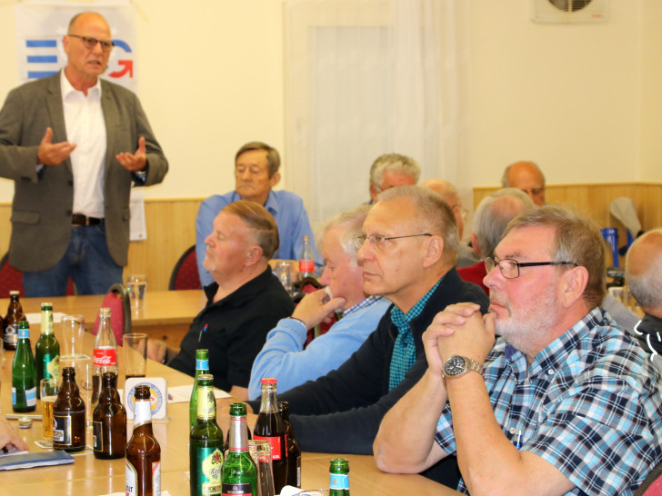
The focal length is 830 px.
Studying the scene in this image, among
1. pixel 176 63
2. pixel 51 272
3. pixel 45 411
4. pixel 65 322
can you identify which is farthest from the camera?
pixel 176 63

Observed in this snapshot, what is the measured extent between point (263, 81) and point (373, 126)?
991 millimetres

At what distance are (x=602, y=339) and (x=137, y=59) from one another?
207 inches

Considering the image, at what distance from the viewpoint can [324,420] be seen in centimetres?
207

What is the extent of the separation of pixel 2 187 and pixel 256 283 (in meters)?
3.49

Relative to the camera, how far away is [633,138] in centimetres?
766

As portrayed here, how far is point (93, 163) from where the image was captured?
16.3 ft

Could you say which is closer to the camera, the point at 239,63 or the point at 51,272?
the point at 51,272

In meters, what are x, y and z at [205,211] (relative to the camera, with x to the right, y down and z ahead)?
(-0.77, -0.23, 5.09)

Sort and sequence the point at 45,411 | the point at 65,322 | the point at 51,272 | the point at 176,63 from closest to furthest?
the point at 45,411 → the point at 65,322 → the point at 51,272 → the point at 176,63

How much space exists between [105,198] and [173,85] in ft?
5.91

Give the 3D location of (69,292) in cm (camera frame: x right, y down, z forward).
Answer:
(-173, 29, 549)

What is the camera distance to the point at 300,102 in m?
6.69

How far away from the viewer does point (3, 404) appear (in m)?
2.54

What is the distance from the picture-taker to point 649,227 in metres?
7.51

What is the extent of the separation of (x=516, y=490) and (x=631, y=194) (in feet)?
21.6

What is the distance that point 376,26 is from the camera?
22.4 feet

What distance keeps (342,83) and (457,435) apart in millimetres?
5400

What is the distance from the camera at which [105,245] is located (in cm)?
494

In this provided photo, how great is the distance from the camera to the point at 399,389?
6.92 ft

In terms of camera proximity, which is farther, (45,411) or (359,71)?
(359,71)

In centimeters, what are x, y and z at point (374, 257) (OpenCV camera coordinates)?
(13, 3, 251)
